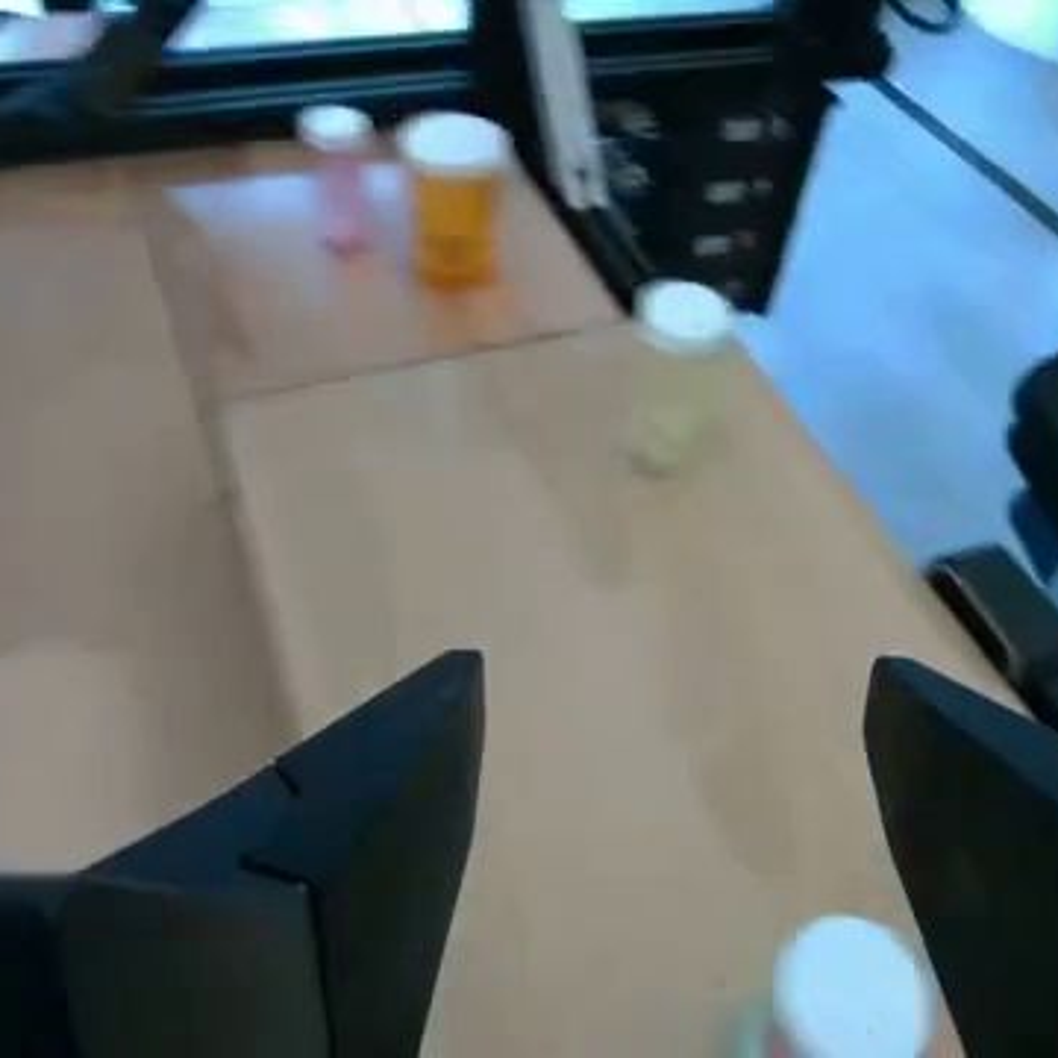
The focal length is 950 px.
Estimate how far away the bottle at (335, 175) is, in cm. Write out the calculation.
Actual size: about 6.4 cm
Edge pixels: (335, 107), (335, 248)
Apparent size = 248 - 107 = 141 px
Distance = focal length * actual size / apparent size = 950 * 6.4 / 141 = 43.1 cm
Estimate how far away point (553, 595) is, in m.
0.29
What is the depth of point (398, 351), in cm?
42.5
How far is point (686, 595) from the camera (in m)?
0.30
